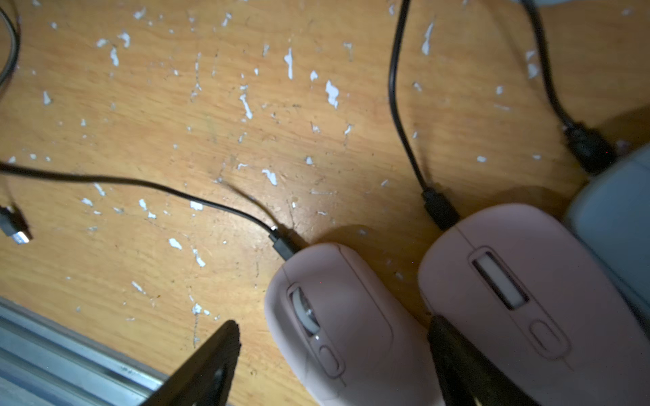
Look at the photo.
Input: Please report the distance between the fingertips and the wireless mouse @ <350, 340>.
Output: Right now, the wireless mouse @ <350, 340> is 0.5 cm from the gripper tips.
